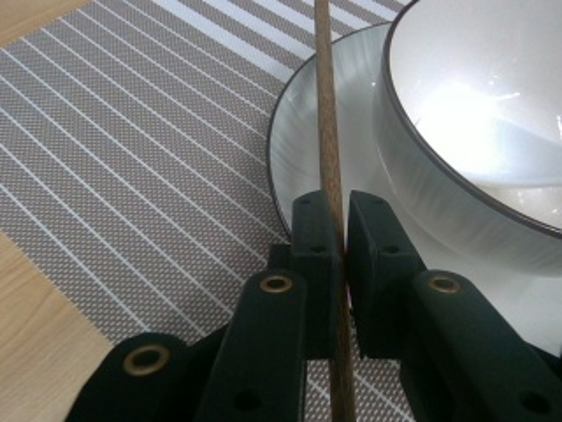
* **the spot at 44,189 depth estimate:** 18.2 centimeters
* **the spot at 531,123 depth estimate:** 14.9 centimeters
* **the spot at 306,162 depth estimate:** 17.0 centimeters
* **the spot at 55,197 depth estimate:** 17.9 centimeters
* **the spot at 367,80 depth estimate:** 19.4 centimeters
